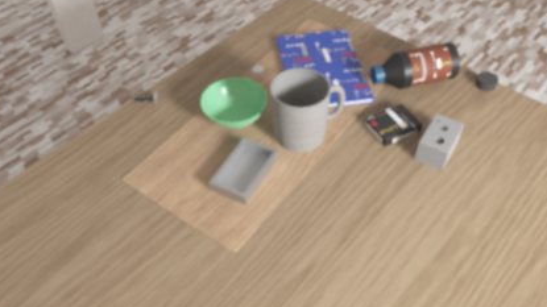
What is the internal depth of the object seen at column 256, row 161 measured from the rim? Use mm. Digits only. 14
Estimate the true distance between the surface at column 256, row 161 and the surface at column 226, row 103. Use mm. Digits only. 134
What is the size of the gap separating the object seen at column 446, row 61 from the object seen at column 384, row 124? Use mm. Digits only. 33
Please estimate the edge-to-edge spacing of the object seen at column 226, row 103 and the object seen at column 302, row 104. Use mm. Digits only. 15
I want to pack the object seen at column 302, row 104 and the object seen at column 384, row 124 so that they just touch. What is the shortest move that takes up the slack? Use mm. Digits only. 43
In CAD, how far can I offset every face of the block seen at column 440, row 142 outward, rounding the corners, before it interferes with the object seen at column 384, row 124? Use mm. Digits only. 14
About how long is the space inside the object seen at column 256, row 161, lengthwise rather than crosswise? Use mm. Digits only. 86
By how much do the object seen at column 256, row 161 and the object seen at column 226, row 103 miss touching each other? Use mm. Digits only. 19
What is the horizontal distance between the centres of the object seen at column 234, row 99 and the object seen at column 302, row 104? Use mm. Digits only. 108
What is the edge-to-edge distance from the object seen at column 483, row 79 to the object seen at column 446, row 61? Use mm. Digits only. 37
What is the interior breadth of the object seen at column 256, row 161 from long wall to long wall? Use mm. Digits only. 48
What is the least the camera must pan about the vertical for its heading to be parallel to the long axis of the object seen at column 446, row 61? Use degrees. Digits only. 77
